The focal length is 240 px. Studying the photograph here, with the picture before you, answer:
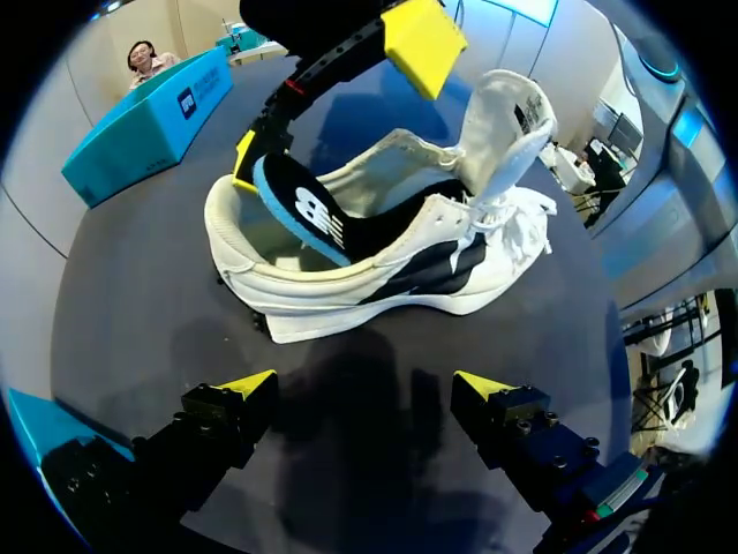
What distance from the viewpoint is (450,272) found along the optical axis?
0.15m

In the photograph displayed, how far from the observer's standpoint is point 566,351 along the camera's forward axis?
191mm

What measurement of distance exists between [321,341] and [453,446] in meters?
0.14

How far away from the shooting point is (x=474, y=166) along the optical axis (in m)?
0.13

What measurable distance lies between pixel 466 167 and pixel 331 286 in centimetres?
11.0

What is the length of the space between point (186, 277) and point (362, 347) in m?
0.19

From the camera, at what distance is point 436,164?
0.443ft

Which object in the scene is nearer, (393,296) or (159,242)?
(393,296)

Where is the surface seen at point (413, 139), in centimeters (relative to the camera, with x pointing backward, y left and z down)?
(-12.0, -2.6, -8.2)

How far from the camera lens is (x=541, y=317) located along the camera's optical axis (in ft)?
0.68

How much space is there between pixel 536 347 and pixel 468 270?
12.4 centimetres

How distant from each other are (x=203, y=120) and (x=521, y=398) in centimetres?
57.8

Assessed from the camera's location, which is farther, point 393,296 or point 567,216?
point 567,216

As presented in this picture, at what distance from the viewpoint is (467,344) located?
0.631 ft

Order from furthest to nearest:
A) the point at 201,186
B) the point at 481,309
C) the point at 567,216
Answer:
the point at 567,216, the point at 201,186, the point at 481,309

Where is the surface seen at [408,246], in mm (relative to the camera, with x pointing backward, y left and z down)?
(-113, -20, -17)

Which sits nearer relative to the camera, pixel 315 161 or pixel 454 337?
pixel 454 337

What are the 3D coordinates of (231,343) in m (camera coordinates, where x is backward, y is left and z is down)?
(-0.180, 0.115, 0.051)

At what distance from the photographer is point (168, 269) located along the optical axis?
20.2cm

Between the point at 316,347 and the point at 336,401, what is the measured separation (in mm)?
45

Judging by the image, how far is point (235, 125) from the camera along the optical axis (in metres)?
0.31

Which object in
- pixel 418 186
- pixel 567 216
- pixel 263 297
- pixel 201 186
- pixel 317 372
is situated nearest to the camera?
pixel 263 297

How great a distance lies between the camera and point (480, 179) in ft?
0.41
